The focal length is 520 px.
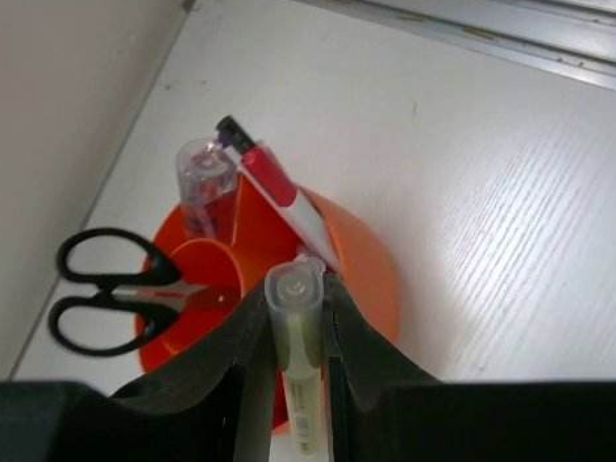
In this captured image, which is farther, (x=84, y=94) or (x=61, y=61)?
(x=84, y=94)

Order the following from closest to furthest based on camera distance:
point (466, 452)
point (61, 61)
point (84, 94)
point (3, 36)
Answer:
1. point (466, 452)
2. point (3, 36)
3. point (61, 61)
4. point (84, 94)

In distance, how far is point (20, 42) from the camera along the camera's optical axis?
432mm

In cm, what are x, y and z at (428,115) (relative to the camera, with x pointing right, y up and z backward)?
(8.2, 7.9, -35.0)

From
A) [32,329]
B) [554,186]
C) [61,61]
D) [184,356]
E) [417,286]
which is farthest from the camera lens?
[32,329]

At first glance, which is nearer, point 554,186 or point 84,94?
point 554,186

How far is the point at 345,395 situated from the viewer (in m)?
0.072

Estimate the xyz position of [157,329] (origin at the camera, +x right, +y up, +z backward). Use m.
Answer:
(-0.077, -0.050, -0.267)

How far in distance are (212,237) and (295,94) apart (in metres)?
0.173

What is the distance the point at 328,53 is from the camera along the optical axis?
1.329 feet

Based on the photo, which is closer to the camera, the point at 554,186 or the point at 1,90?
the point at 554,186

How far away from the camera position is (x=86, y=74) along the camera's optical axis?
1.592ft

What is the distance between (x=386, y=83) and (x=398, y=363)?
0.317m

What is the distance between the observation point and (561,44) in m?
0.321

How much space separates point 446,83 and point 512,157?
7.1 cm

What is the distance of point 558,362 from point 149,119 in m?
0.409

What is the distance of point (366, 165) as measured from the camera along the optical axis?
14.47 inches

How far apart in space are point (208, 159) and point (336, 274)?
0.296 ft

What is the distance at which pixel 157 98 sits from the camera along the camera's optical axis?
0.505 m

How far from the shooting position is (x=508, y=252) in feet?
1.004

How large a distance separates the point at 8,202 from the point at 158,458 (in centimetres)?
51.0

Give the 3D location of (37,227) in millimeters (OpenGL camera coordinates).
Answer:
(-267, 4, -517)

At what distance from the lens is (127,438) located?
4.3 cm
